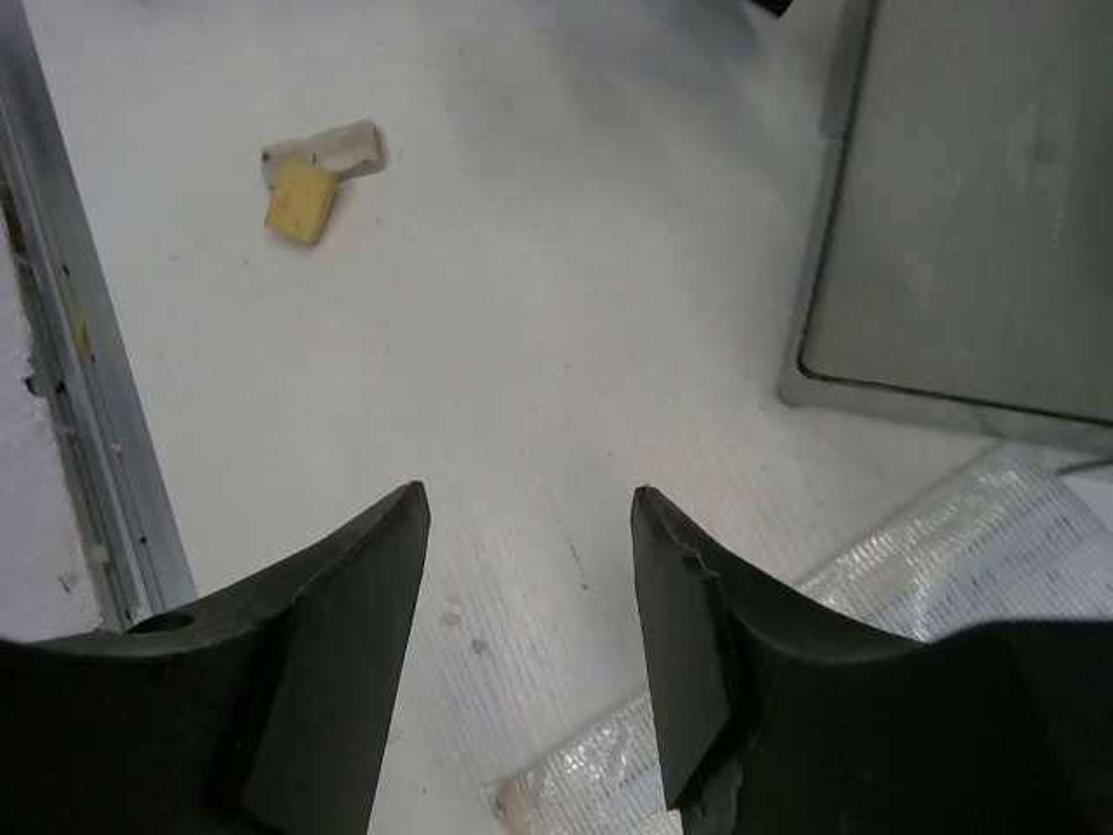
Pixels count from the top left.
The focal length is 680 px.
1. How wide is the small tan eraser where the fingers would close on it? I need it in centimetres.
2.6 cm
